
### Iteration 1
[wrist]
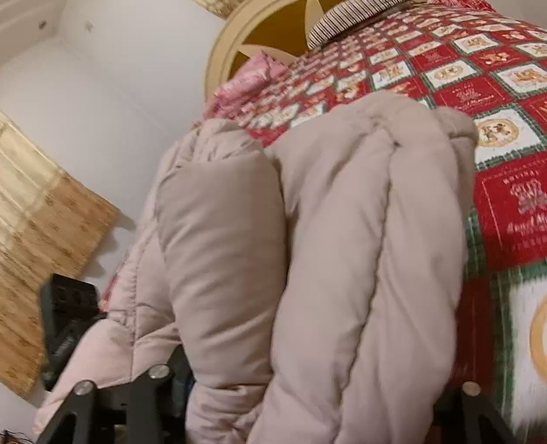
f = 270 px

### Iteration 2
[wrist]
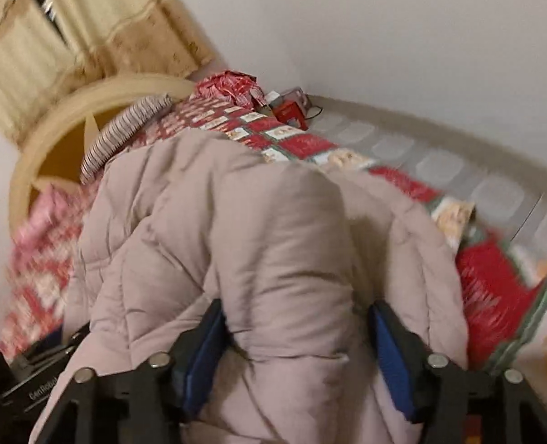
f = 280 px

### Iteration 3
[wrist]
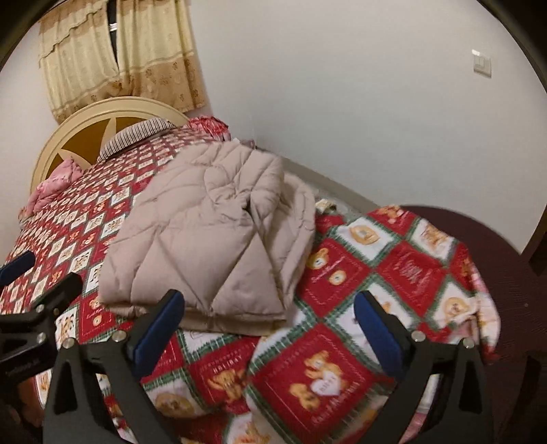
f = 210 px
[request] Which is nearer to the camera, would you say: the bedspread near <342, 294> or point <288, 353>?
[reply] Point <288, 353>.
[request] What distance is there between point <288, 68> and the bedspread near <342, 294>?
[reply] 1.45 m.
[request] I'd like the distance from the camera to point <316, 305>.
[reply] 0.24 m.
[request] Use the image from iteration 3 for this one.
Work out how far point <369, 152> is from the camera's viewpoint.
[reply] 0.97 m.
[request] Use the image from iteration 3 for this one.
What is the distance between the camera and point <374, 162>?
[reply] 0.97 m.
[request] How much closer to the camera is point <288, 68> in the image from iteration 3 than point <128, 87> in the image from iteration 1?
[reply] 0.81 m.
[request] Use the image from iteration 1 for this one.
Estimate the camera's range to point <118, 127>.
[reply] 1.84 m.
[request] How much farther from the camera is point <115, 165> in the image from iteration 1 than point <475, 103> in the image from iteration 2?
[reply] 1.06 m.
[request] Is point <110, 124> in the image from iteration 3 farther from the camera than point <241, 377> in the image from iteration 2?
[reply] Yes.
